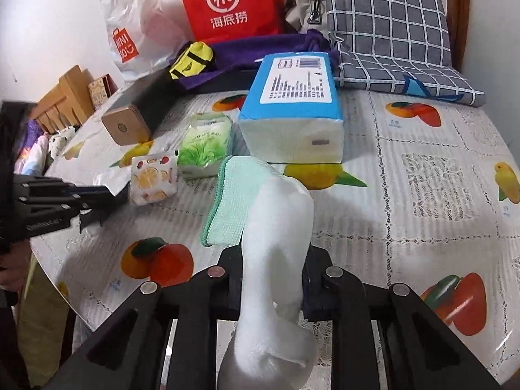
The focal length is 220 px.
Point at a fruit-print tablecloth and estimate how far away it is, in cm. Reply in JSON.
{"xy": [414, 181], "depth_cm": 17.8}
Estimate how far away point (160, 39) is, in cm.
42.9
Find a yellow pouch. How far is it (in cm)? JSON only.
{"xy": [192, 59], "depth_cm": 37.1}
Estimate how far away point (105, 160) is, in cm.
27.7
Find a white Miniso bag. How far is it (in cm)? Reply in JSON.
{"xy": [131, 27], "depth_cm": 36.5}
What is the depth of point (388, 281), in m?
0.127
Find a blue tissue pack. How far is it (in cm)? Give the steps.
Pixel: (294, 109)
Opposite edges: (241, 108), (340, 107)
Span in pixels = √((340 - 241)² + (108 - 107)²) = 99 px
Actual span ≈ 8.6 cm
Depth = focal length · actual span / span in pixels = 220 · 8.6 / 99 = 19.1 cm
